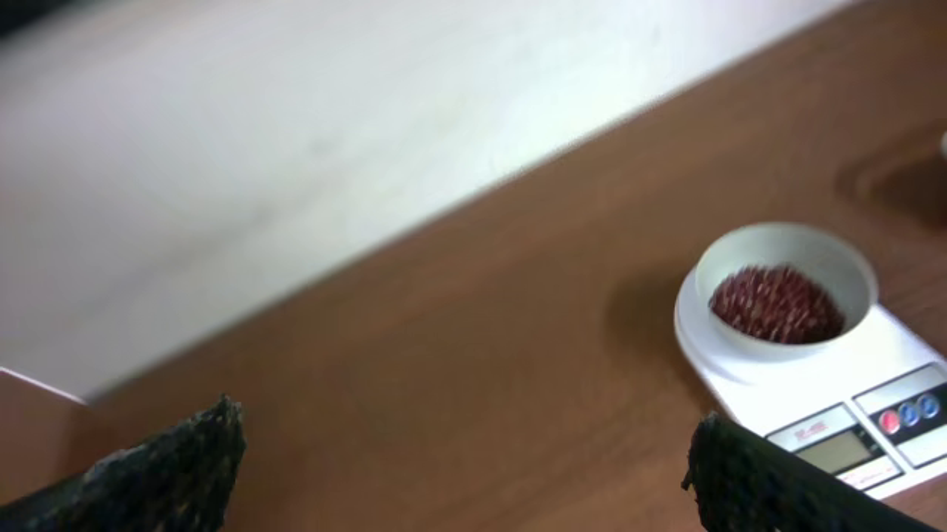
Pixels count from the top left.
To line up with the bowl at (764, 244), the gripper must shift right.
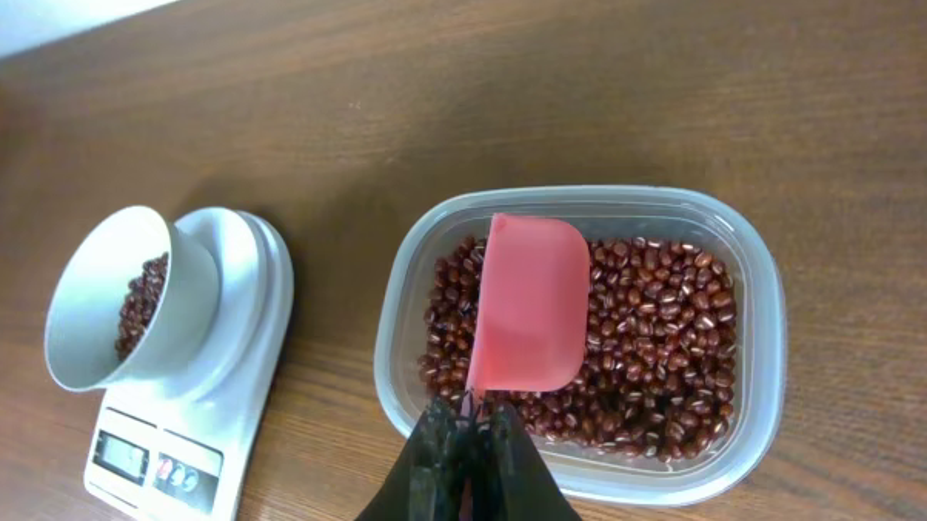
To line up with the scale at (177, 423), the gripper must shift left.
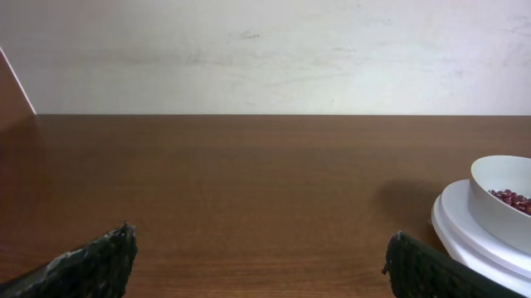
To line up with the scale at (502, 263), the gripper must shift right.
